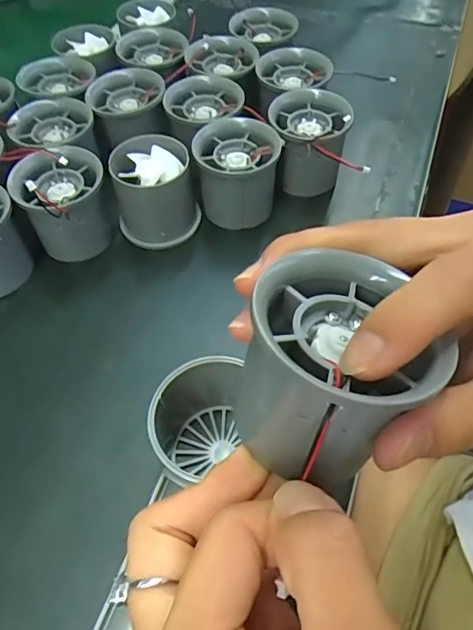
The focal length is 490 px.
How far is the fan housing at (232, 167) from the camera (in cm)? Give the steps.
Edge pixels: (237, 116), (237, 230)
Actual span ≈ 7.6 cm
Apparent span = 230 - 116 = 114 px
Distance from the camera = focal length × actual span / apparent span = 490 × 7.6 / 114 = 32.7 cm
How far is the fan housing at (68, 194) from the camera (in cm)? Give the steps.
Edge pixels: (65, 145), (64, 262)
Actual span ≈ 7.5 cm
Apparent span = √((65 - 64)² + (262 - 145)²) = 117 px
Distance from the camera = focal length × actual span / apparent span = 490 × 7.5 / 117 = 31.4 cm
